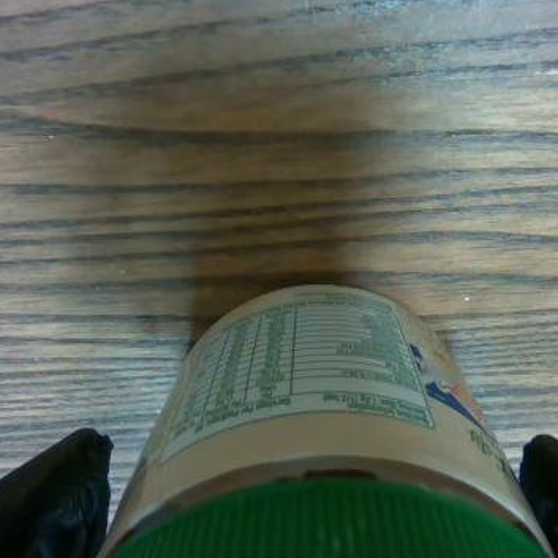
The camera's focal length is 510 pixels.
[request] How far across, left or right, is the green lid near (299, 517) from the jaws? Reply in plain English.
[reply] Something like 0.3 cm to the left.
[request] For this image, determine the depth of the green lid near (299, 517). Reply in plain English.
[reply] 5.8 cm.
